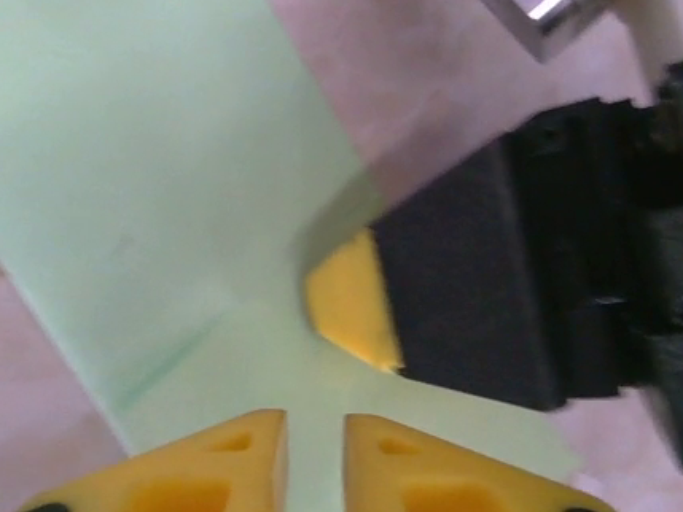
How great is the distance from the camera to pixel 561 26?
144 millimetres

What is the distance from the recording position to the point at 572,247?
134mm

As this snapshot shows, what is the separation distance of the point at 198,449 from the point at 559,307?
87mm

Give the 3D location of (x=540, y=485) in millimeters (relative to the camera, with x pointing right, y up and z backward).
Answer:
(22, -25, -72)

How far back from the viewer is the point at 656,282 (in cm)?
11.0

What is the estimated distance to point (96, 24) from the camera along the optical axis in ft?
0.503

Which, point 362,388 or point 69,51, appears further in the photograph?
point 362,388

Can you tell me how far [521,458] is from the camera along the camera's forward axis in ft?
0.693

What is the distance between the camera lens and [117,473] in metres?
0.072

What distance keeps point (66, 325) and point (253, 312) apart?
0.048 meters

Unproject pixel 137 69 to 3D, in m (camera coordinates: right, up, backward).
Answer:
(-0.053, 0.049, -0.158)

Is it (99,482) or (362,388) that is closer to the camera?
(99,482)

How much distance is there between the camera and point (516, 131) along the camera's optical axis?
0.445 feet

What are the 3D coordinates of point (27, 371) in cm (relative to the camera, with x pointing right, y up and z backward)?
(-7.3, -2.7, -14.4)

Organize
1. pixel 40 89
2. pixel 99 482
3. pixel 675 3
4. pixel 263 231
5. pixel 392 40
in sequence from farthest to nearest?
pixel 392 40
pixel 263 231
pixel 40 89
pixel 675 3
pixel 99 482

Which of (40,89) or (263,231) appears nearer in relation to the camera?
(40,89)

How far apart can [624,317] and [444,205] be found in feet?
0.143

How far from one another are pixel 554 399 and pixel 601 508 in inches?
2.64

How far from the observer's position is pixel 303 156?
179mm

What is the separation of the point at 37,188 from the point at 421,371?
0.100 meters

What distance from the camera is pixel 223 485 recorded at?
7.2 centimetres

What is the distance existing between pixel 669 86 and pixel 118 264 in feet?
0.408

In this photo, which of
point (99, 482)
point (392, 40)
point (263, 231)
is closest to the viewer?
point (99, 482)
